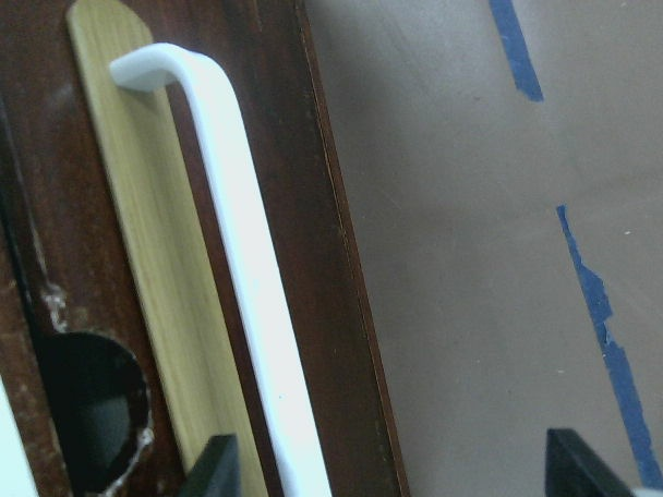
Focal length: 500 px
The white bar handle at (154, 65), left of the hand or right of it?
Left.
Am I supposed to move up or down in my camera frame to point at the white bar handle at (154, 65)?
Up.
